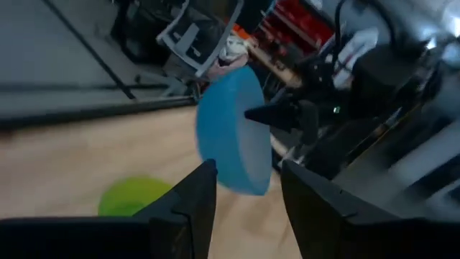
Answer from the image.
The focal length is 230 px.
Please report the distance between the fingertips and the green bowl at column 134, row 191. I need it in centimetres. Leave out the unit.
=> 27.0
